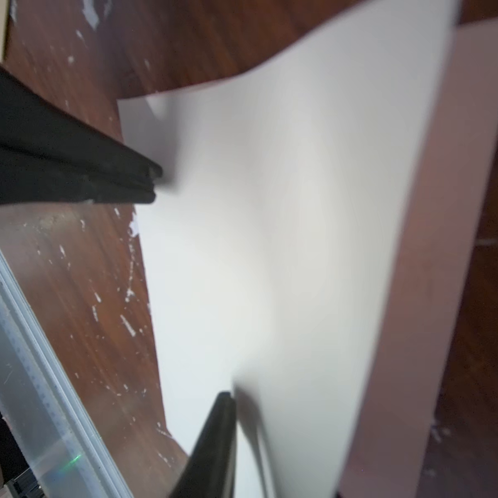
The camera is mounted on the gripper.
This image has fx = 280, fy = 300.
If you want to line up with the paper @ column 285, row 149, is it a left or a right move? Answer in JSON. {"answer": "right"}
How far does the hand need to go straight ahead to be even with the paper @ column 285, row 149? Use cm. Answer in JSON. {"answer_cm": 0.8}
